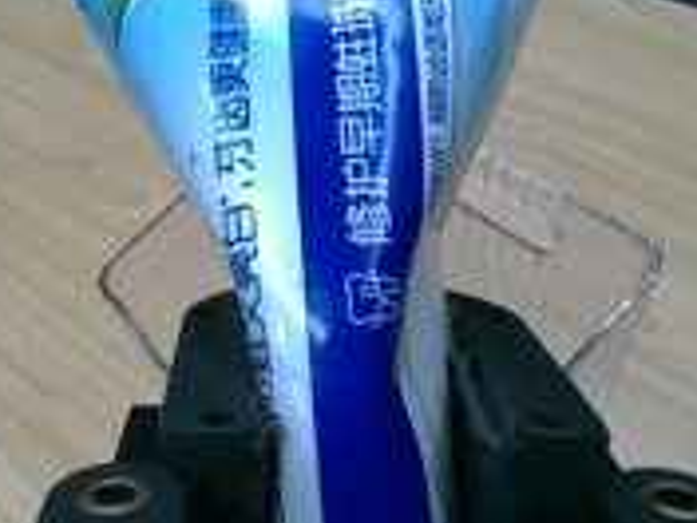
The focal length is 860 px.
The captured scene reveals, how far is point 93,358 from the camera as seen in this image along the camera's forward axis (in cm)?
33.6

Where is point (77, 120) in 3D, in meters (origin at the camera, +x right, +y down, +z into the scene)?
(-0.138, -0.071, 0.433)

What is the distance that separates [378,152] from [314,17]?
0.044 ft

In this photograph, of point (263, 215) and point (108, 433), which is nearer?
point (263, 215)

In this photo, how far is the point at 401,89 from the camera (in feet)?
0.264

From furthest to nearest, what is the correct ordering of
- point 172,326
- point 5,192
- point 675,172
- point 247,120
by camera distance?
1. point 5,192
2. point 675,172
3. point 172,326
4. point 247,120

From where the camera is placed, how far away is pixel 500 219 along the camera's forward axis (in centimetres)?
23.3

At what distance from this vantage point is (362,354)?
8.1cm

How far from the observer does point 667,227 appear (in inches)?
13.66

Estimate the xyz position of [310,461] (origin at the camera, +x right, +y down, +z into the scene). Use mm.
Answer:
(-4, 19, 79)

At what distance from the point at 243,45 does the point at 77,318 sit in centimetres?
29.2

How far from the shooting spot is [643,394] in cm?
30.1

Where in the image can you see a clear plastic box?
(556, 263)

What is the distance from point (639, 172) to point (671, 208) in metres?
0.023

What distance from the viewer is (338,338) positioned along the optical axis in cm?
8.1

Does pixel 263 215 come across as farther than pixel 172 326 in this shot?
No

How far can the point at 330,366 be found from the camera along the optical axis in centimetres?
8.1

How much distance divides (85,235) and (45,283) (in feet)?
0.095
